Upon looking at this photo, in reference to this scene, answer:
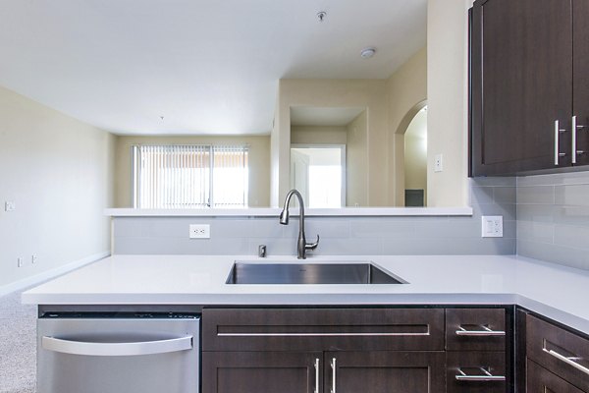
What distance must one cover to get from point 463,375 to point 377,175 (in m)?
2.99

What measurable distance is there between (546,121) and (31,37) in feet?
11.9

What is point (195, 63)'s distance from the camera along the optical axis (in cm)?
315

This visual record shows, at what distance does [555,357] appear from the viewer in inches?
32.9

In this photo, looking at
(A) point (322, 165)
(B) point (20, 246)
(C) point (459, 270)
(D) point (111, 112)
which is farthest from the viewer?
(A) point (322, 165)

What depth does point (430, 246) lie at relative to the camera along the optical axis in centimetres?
159

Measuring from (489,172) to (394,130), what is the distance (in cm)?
234

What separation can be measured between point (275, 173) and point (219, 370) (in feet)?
12.0

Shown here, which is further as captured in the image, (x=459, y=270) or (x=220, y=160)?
(x=220, y=160)

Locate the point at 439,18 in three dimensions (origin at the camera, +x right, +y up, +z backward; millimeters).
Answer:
(900, 1107, -1896)

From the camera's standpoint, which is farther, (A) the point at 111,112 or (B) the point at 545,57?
(A) the point at 111,112

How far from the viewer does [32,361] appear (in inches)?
88.4

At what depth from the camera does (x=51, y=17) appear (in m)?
2.30

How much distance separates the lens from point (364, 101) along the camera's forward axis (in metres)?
3.85

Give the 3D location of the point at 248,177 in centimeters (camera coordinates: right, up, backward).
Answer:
(-103, 43, -690)

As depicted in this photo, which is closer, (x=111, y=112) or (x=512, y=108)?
(x=512, y=108)

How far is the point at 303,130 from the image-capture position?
5.11 m

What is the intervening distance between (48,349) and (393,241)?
57.3 inches

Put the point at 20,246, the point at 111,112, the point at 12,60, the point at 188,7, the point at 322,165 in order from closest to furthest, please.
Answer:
the point at 188,7
the point at 12,60
the point at 20,246
the point at 111,112
the point at 322,165

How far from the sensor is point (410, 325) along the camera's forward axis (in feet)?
3.20

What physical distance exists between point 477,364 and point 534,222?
0.88 meters

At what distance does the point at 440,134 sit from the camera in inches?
70.3

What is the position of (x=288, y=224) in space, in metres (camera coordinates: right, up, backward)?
(-0.03, -0.14, -1.56)
